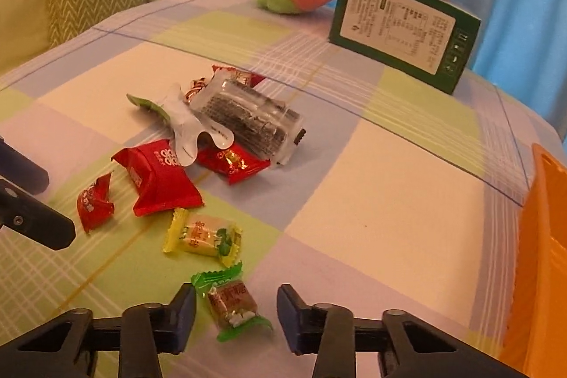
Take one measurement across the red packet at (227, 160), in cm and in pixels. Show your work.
True size ≈ 4.2 cm
Endpoints: (202, 147), (254, 174)
Size in the image = √((254 − 202)² + (174 − 147)²) = 59 px
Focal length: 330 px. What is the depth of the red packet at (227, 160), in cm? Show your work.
Distance from the camera = focal length × true size ÷ size in the image = 330 × 4.2 ÷ 59 = 23.5 cm
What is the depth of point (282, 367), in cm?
15.8
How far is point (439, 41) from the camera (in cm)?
34.2
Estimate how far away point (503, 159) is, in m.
0.299
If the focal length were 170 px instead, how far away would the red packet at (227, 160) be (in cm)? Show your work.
Distance from the camera = focal length × true size ÷ size in the image = 170 × 4.2 ÷ 59 = 12.1 cm
